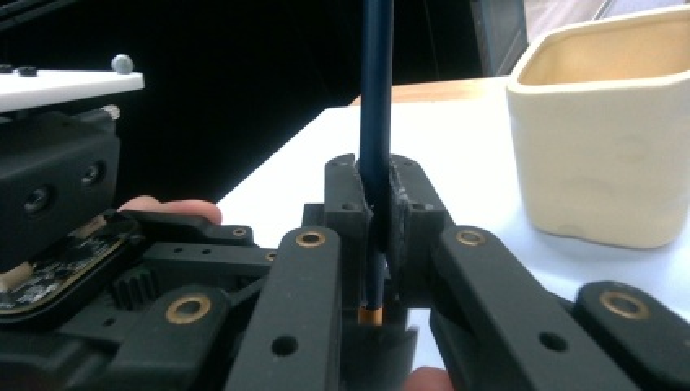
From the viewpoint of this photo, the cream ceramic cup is 6.5 inches away.
